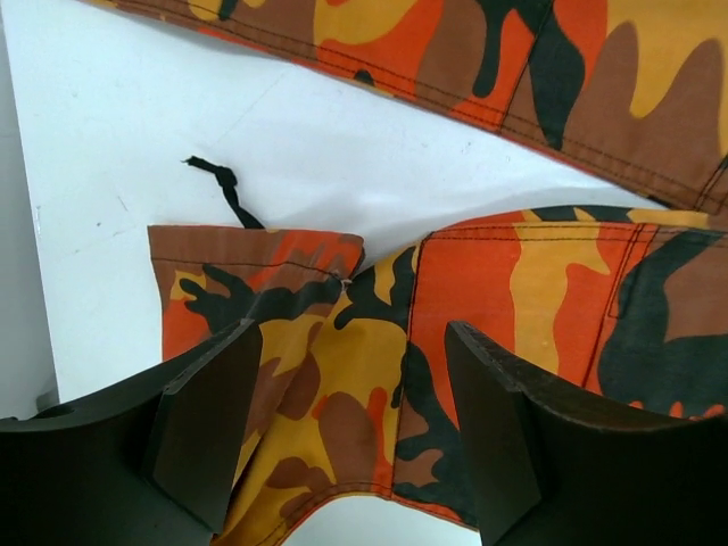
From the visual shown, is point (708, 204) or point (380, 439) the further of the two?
point (380, 439)

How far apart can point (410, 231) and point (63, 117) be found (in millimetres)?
271

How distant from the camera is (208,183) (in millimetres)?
289

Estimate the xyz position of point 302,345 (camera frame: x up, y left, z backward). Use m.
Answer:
(-0.032, 0.031, -0.215)

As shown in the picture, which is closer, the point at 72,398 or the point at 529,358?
the point at 529,358

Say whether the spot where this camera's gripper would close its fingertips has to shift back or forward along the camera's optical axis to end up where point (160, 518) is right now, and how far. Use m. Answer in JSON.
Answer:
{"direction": "back", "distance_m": 0.069}

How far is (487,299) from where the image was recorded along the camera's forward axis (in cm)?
23.5

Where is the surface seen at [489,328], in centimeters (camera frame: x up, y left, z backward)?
(-2.7, -6.7, -24.3)

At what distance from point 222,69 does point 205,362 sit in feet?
0.731

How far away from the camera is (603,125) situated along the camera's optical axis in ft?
0.666

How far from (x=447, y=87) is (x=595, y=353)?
0.509ft

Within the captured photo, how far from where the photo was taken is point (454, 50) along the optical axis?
217mm

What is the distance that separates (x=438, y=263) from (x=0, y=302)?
0.407 meters

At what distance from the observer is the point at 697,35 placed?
0.599 ft

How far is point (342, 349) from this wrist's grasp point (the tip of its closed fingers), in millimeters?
114

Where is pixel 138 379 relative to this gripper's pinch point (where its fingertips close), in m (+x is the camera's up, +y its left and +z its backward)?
(-0.005, 0.043, 0.055)

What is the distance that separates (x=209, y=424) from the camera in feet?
0.337

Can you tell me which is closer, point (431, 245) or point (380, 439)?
point (431, 245)

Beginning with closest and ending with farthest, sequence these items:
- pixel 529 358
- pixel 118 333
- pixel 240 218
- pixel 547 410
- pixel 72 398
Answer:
pixel 547 410
pixel 529 358
pixel 240 218
pixel 118 333
pixel 72 398

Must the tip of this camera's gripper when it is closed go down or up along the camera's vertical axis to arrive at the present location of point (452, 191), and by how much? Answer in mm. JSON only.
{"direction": "up", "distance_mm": 63}

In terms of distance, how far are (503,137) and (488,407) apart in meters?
0.163

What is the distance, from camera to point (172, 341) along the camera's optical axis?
1.042 feet

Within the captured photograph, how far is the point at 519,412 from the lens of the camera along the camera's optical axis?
0.077 metres

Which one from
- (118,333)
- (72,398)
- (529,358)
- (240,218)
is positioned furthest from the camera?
(72,398)

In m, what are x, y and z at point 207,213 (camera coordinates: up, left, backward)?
(0.044, 0.106, -0.295)

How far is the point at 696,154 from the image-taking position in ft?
0.634

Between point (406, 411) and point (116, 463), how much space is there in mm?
223
